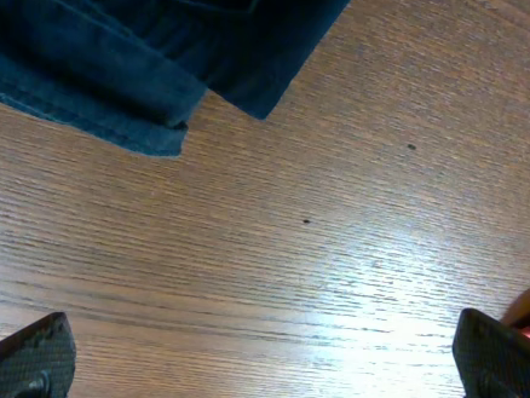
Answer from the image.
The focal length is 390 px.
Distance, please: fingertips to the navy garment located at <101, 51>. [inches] 3.2
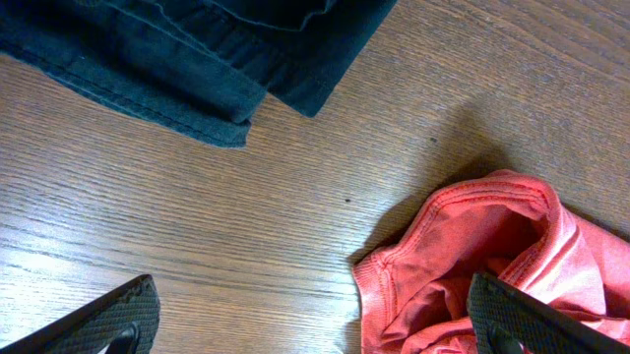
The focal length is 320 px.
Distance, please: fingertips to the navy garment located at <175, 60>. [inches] 3.3
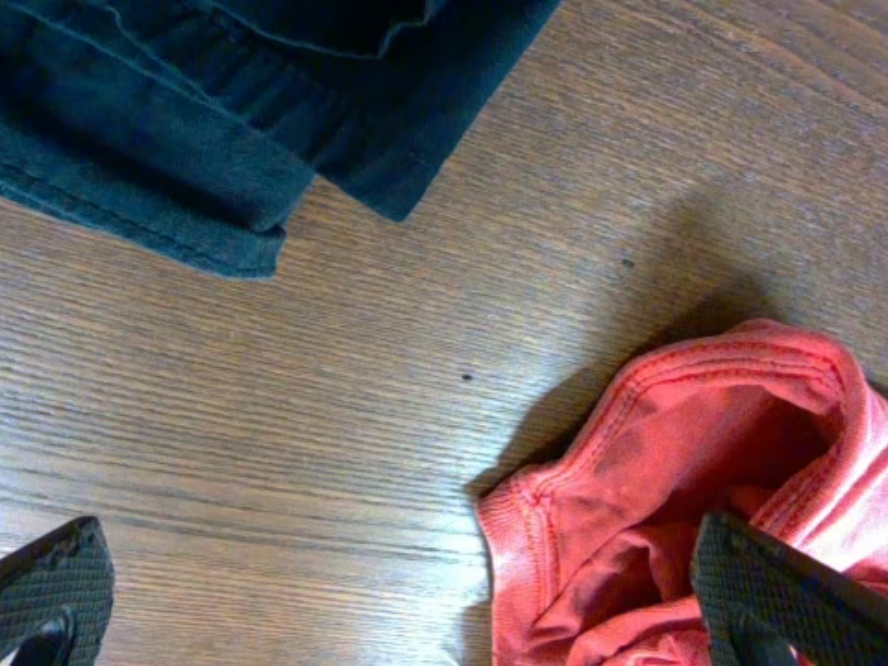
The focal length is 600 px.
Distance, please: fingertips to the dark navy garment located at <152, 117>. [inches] 3.2
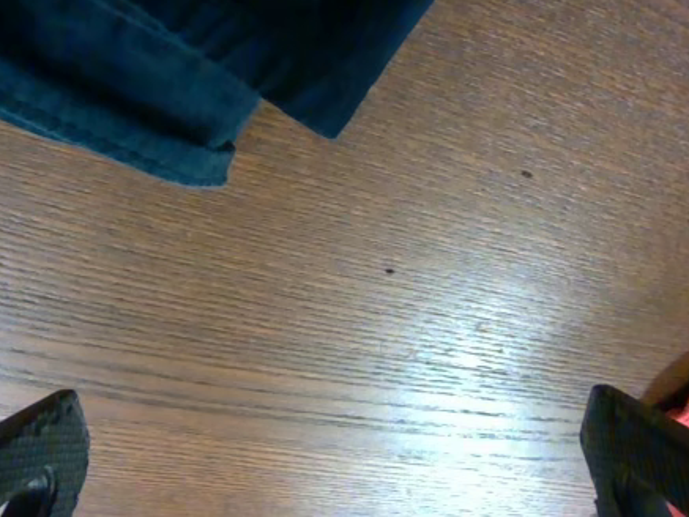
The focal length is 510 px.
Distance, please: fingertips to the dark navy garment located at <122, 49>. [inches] 3.2
